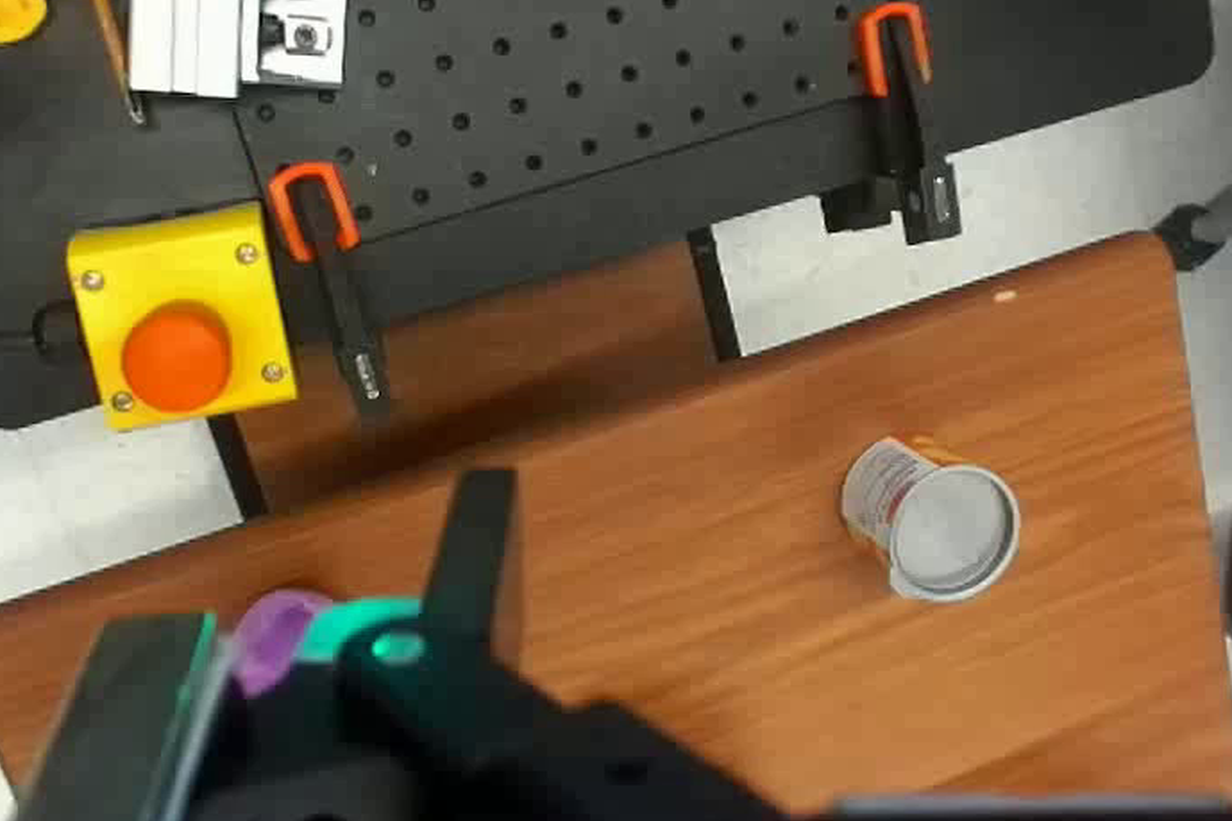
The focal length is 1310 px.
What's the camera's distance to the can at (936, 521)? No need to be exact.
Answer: ~0.56 m
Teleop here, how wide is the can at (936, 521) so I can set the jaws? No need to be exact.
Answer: ~0.06 m
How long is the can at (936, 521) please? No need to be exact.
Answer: ~0.09 m
